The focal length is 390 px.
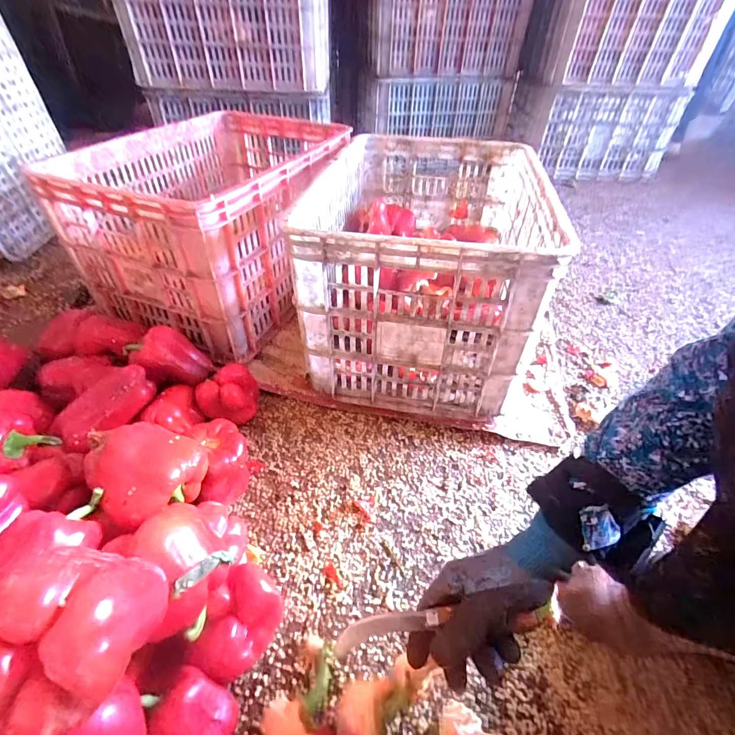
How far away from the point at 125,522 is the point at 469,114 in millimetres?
1624

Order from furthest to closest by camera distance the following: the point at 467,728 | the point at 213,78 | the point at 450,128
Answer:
1. the point at 450,128
2. the point at 213,78
3. the point at 467,728

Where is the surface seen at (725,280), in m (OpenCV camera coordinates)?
(0.928, -0.224, 1.013)

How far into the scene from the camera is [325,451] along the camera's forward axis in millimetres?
594

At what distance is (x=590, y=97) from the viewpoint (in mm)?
1388

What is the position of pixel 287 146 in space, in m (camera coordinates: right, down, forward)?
(-0.238, -0.653, 1.157)

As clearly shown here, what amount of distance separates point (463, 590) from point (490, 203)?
796mm

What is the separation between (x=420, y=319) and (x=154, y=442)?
346 mm

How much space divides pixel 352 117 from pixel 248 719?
1.831m

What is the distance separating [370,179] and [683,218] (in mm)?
1067

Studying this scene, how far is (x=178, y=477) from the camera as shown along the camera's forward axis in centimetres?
40.2

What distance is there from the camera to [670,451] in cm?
32.5

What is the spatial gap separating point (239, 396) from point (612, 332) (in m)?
0.757

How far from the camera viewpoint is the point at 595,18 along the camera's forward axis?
50.11 inches

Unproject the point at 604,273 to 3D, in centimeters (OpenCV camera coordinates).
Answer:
(60.8, -24.2, 100.5)

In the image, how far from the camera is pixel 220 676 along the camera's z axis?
360 millimetres

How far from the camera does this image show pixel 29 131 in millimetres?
911

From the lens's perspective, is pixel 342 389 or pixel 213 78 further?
pixel 213 78

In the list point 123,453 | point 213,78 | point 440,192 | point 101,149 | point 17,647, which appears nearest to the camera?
point 17,647

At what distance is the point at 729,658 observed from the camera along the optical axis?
41.9cm

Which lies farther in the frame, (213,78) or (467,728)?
(213,78)

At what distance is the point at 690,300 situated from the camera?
0.937 meters

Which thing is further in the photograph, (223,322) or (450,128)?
(450,128)
